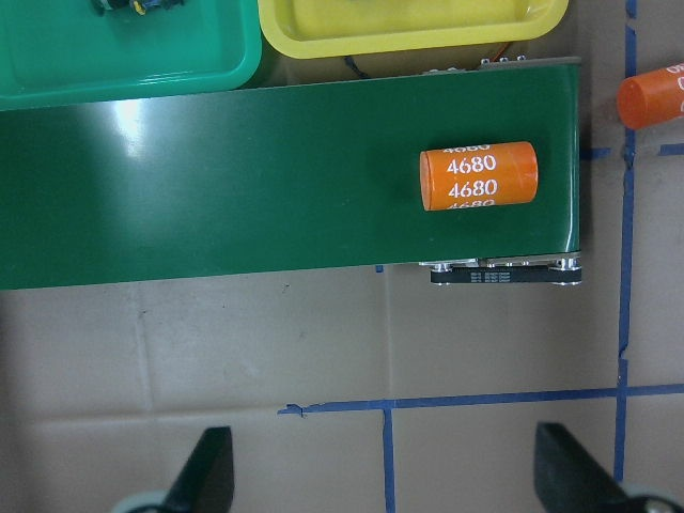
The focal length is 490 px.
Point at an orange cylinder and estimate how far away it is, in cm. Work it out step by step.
Position in the image: (485, 175)
Edges: (420, 181), (536, 170)
Size in the image = sqrt((536 - 420)^2 + (181 - 170)^2) = 117 px
Actual size: about 8.6 cm
Distance from the camera = focal length * actual size / size in the image = 490 * 8.6 / 117 = 36.0 cm
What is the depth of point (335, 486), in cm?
52.4
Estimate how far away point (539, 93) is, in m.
0.389
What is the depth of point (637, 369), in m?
0.499
